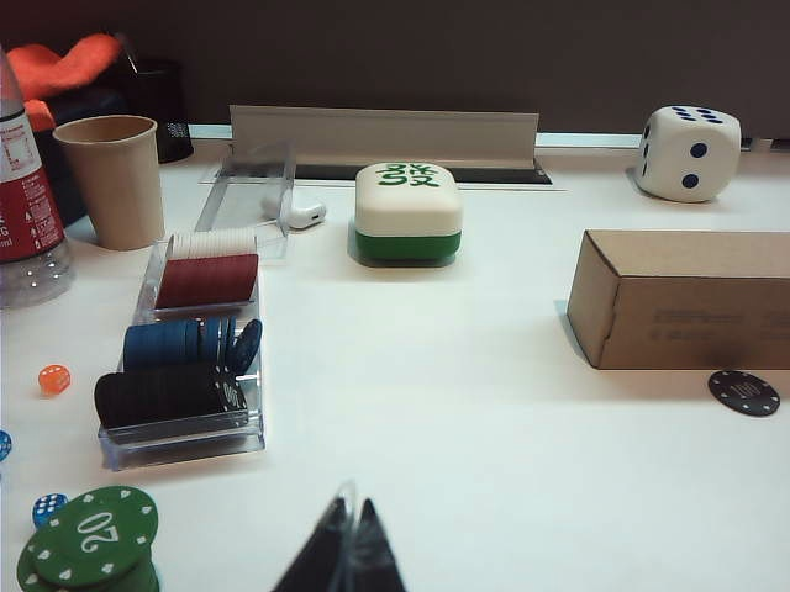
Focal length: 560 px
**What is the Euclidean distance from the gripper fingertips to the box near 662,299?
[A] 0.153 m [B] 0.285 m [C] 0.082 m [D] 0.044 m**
[B] 0.285 m

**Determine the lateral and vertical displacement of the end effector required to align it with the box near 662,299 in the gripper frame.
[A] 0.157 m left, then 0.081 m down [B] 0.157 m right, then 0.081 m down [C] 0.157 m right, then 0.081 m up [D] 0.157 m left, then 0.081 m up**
[B] 0.157 m right, then 0.081 m down

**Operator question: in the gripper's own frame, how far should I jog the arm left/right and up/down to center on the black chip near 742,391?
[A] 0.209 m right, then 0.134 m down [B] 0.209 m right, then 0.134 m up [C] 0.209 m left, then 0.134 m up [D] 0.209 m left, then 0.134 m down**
[A] 0.209 m right, then 0.134 m down

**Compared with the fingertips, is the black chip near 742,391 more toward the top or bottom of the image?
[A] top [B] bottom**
[A] top

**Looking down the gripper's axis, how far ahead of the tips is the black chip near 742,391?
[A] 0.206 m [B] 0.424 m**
[A] 0.206 m

